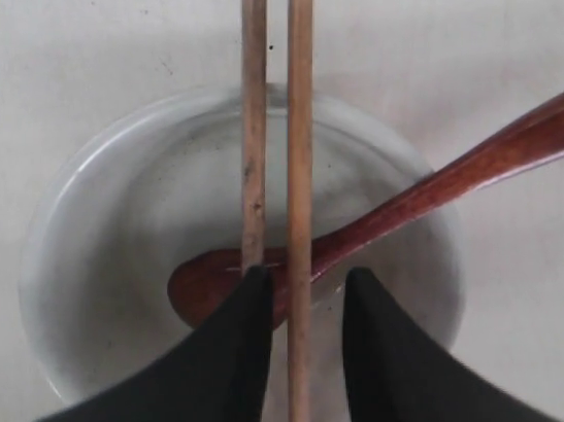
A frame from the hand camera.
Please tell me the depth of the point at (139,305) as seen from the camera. About 19.0 cm.
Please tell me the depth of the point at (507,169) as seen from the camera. About 12.3 cm.
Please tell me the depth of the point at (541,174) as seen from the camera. About 19.8 cm.
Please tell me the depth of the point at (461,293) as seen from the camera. About 15.5 cm.
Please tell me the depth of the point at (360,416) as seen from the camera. About 9.9 cm.
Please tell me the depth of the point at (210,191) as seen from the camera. About 18.5 cm.
